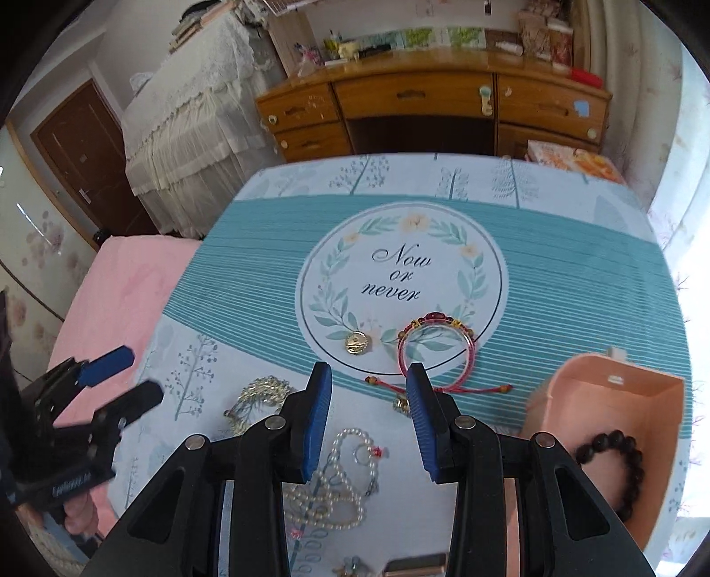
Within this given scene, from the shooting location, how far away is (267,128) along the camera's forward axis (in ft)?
2.744

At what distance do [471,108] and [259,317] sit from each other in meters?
0.749

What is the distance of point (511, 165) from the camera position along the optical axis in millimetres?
292

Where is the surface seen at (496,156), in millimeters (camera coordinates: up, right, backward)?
(453, 396, -672)

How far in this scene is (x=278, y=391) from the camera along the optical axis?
0.210 m

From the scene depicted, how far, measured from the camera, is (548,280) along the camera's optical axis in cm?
20.3

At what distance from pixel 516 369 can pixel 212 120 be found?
1.201 metres

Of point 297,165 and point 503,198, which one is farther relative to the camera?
point 297,165

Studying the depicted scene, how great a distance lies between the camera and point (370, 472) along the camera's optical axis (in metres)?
0.165

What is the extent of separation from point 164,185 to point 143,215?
1.001 metres

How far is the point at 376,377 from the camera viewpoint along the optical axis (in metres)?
0.201

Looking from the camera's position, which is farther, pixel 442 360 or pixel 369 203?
pixel 369 203

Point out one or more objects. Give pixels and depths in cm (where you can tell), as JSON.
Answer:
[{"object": "small gold coin charm", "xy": [356, 343], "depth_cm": 21.6}, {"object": "pink tray", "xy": [643, 399]}, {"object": "pearl strand", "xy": [330, 484]}, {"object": "red cord bracelet", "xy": [437, 350]}, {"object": "black bead bracelet", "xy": [621, 462]}]

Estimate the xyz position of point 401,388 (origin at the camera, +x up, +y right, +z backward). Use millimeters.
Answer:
(-61, 25, -192)

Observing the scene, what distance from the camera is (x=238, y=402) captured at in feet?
0.706

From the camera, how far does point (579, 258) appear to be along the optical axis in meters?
0.204

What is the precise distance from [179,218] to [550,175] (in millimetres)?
1885

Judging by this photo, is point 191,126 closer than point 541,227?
No
